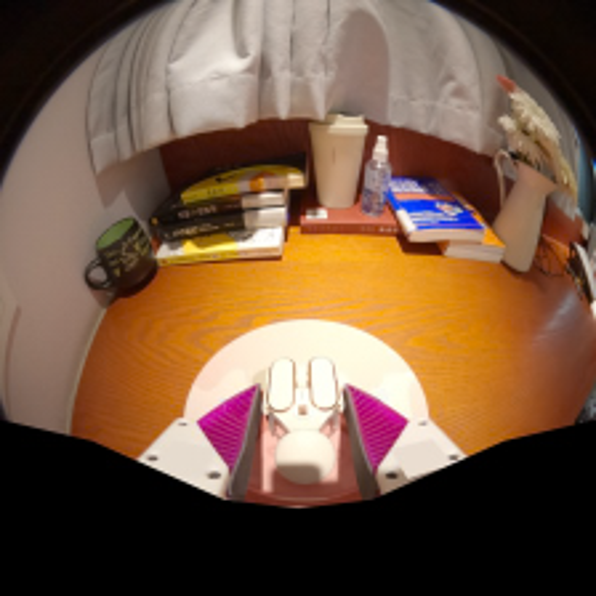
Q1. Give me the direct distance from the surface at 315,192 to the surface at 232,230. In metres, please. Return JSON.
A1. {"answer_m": 0.183}

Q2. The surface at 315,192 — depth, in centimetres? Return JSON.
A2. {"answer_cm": 41.5}

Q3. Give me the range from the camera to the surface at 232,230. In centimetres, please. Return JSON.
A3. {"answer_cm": 33.5}

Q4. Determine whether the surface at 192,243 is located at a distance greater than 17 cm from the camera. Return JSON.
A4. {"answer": true}

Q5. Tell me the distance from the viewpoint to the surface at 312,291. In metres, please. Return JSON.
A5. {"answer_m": 0.288}

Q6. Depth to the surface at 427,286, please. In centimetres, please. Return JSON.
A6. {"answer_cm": 28.3}

